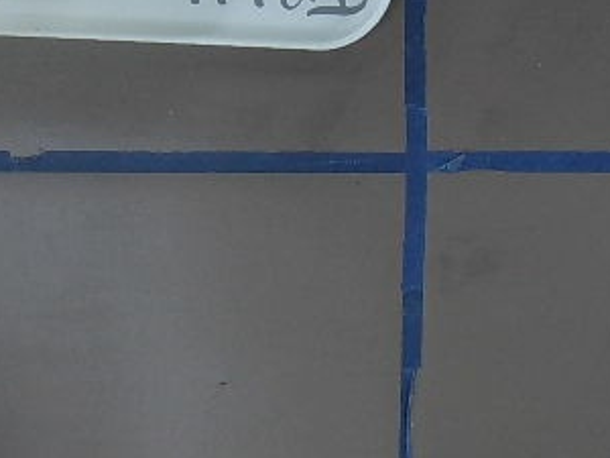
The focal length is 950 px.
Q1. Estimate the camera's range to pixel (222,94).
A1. About 44.5 centimetres

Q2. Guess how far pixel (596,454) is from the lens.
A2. About 46.2 centimetres

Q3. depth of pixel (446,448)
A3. About 46.7 centimetres

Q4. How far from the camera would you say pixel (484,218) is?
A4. About 44.7 centimetres

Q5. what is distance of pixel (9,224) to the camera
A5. About 45.8 centimetres

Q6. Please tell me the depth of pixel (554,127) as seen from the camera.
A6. About 43.8 centimetres

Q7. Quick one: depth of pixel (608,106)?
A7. About 43.5 centimetres

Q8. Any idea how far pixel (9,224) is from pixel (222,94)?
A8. About 11.8 centimetres

